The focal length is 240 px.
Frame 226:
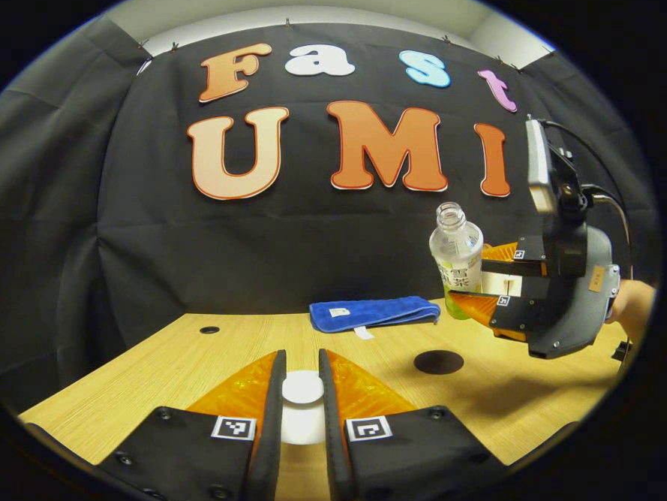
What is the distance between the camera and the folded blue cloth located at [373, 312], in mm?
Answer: 646 mm
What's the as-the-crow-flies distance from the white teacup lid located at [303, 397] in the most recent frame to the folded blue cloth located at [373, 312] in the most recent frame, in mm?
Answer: 581 mm
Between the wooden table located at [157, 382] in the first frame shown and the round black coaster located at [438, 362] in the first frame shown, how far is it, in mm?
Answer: 522 mm
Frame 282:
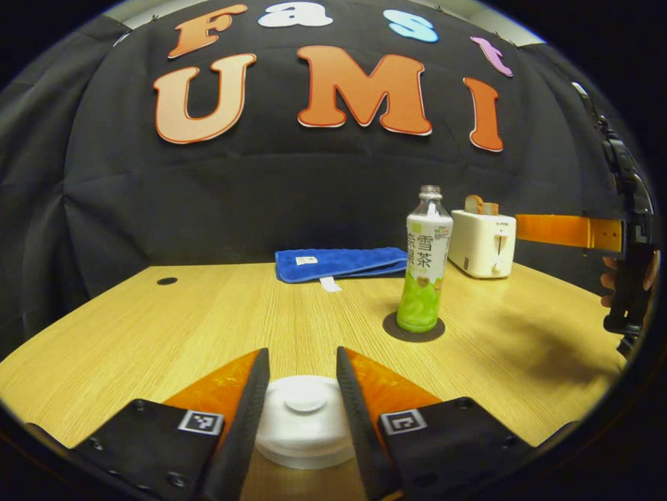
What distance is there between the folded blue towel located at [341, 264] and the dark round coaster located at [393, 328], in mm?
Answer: 279 mm
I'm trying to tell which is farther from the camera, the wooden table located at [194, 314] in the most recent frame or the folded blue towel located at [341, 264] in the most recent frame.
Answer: the folded blue towel
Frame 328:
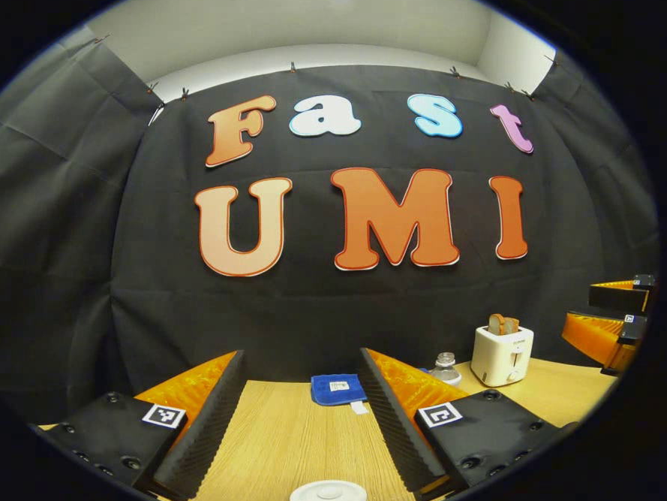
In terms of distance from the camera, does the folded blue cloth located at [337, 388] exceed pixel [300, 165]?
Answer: no
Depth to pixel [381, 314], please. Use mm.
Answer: 657 mm
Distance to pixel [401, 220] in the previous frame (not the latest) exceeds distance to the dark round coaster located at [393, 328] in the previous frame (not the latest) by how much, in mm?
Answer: 318 mm
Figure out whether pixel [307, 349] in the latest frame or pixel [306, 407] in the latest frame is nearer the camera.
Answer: pixel [306, 407] in the latest frame
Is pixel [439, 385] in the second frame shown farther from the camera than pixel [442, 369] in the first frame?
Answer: no
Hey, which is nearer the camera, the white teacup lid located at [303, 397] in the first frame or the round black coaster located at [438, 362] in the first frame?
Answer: the white teacup lid
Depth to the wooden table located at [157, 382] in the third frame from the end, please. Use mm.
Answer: 272 mm
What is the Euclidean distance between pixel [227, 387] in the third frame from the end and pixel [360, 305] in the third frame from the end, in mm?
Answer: 630 mm
